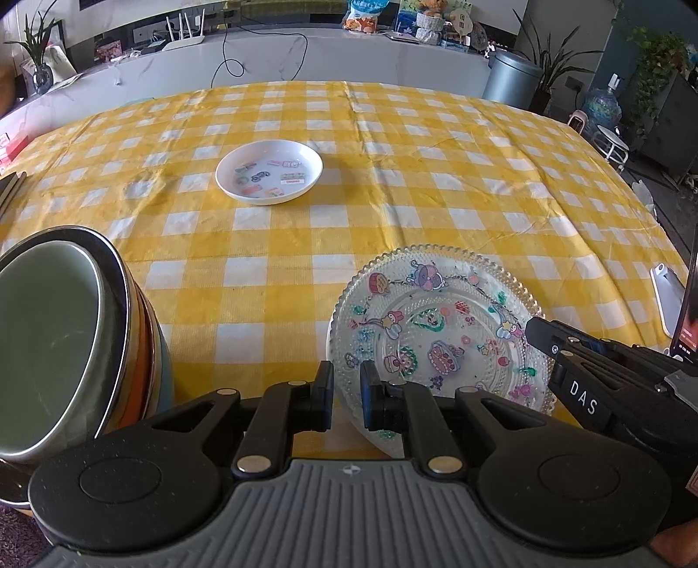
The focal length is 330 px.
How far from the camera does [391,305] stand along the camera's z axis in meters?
0.192

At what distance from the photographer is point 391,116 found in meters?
0.375

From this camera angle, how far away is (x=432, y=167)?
312 millimetres

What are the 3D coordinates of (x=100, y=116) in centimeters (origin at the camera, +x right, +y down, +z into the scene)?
(-41.9, -29.5, 36.3)

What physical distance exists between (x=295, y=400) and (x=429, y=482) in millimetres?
55

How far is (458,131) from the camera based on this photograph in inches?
14.80

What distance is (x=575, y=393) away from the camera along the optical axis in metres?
0.104

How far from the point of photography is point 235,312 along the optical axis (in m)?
0.195

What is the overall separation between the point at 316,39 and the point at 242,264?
1.344m

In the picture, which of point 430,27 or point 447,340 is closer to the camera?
point 447,340

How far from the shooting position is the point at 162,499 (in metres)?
0.043

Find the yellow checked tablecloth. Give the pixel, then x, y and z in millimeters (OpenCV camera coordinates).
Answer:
(393, 175), at (41, -110, 294)

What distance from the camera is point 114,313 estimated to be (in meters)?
0.089

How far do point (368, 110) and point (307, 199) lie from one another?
0.678 feet

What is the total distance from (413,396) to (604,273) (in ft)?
0.922

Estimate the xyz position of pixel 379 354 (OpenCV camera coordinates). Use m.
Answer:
(0.016, 0.034, 0.177)

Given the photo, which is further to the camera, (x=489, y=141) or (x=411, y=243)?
(x=489, y=141)

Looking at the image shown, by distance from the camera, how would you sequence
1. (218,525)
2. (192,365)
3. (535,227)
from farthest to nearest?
(535,227) → (192,365) → (218,525)
